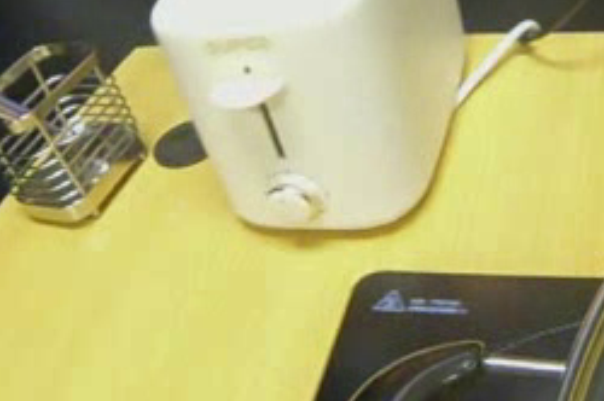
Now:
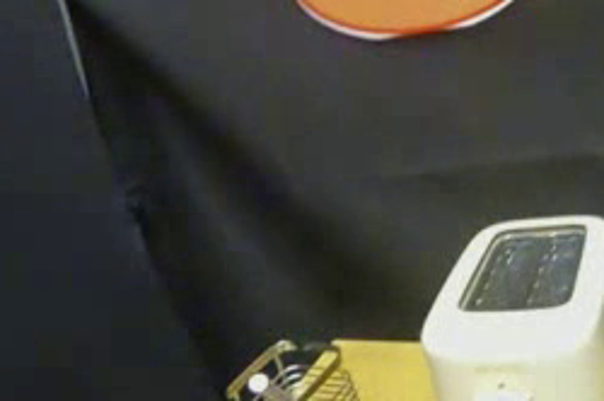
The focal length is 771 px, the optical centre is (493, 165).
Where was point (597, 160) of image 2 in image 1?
out of view
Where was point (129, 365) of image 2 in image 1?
out of view
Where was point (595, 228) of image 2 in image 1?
out of view
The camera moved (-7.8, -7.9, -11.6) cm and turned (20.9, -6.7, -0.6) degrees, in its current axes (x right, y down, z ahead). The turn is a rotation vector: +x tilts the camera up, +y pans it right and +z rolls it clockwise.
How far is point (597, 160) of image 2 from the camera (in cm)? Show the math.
In image 1: out of view, so can't triangulate
Estimated depth ~ 74.0 cm
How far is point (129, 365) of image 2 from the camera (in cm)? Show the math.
In image 1: out of view, so can't triangulate
Estimated depth ~ 78.2 cm
